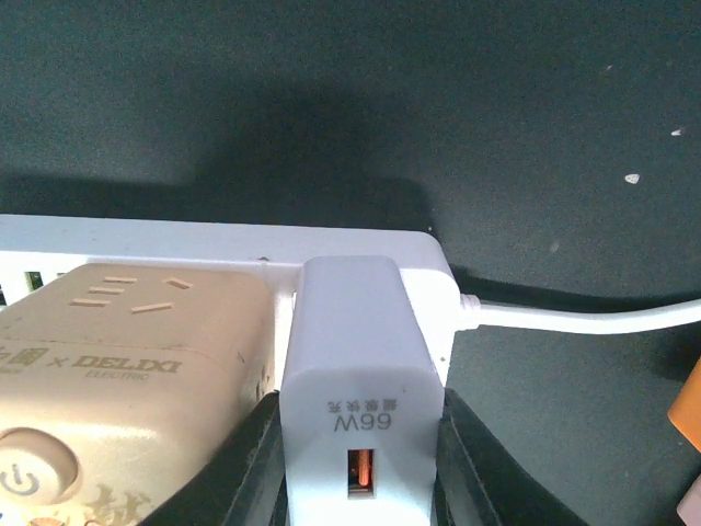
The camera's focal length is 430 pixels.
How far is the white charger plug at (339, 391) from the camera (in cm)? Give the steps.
Physical span ≈ 2.8 cm
Edges: (280, 391), (443, 391)
Apparent span = 443 - 280 = 163 px
Distance from the camera = focal length * physical span / apparent span = 430 * 2.8 / 163 = 7.4 cm
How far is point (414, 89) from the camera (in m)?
0.126
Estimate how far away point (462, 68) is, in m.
0.124
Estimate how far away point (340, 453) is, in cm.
7.8
